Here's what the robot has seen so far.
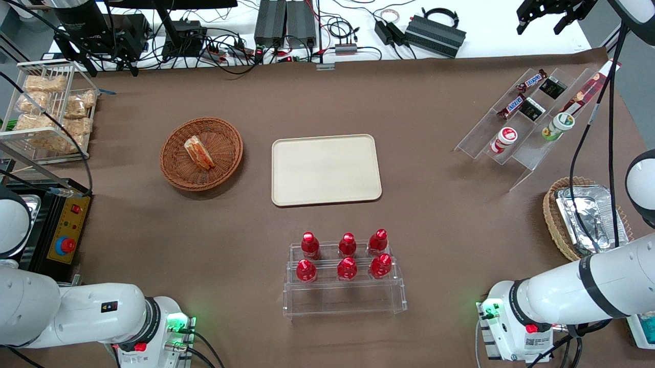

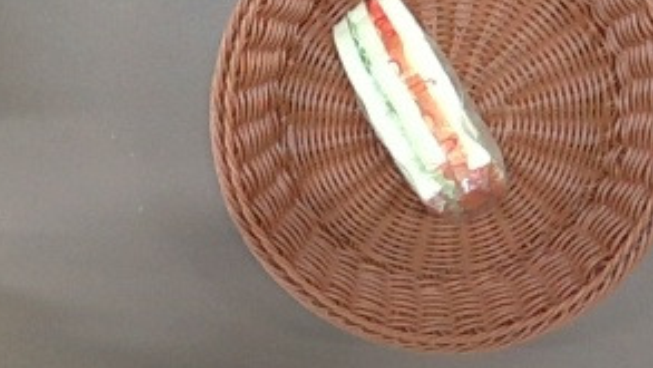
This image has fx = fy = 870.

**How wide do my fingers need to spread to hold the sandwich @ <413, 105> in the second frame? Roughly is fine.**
Approx. 5 cm.

